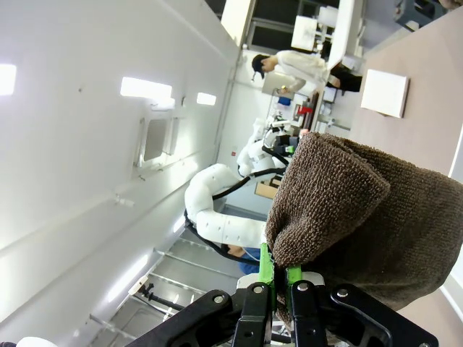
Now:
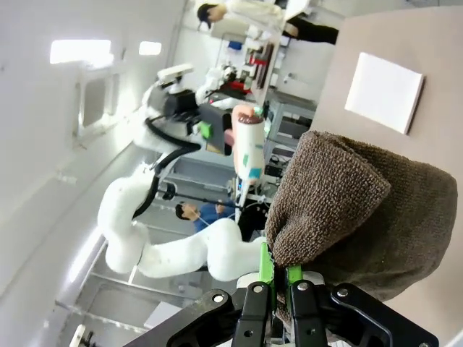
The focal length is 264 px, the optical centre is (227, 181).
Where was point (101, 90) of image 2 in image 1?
[162, 130]
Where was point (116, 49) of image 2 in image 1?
[177, 95]
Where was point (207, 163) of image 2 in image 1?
[254, 212]
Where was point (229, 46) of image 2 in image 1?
[279, 102]
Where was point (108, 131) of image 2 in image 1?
[164, 169]
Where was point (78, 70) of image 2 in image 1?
[144, 106]
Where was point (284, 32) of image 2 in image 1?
[328, 83]
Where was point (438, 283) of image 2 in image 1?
hidden
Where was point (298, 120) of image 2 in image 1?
hidden
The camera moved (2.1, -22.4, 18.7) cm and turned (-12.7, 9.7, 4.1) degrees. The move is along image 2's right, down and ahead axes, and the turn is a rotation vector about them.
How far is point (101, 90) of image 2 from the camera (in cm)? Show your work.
Match in image 1: (162, 130)
Lens distortion: too large to triangulate
Estimated depth ≈ 272.9 cm
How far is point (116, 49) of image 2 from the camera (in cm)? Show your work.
Match in image 1: (177, 95)
Lens distortion: too large to triangulate
Estimated depth ≈ 277.6 cm
